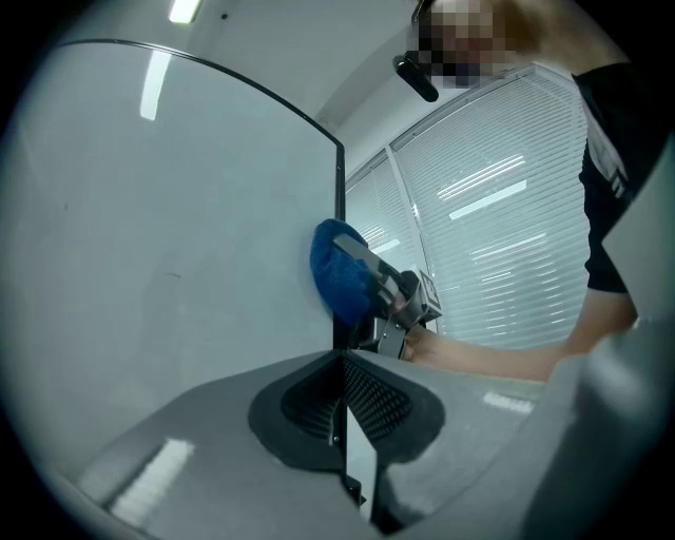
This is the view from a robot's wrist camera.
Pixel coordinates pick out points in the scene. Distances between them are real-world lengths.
<question>From the spot at pixel (479,264), how far is the spot at pixel (305,309)?</question>
<answer>Looks like 525mm.</answer>
<question>How far are the spot at pixel (349,152) and the spot at pixel (224,240) from each other?</question>
<answer>It's about 1329mm.</answer>
<question>What's the length of the vector from the spot at pixel (350,133) to the spot at pixel (325,201)?</question>
<answer>Close to 1481mm.</answer>
<question>Depth estimate for the spot at pixel (305,309), please.</question>
<answer>149mm or so.</answer>
<question>Are the camera and the spot at pixel (350,133) more than 500mm apart? Answer yes or no.</question>
<answer>yes</answer>
<question>Tell me the distance from the camera to the spot at pixel (325,201).</question>
<answer>That's 197mm.</answer>
<question>Is the spot at pixel (479,264) farther from the camera than the spot at pixel (224,240), or is it the other way around?</question>
<answer>I think the spot at pixel (479,264).</answer>
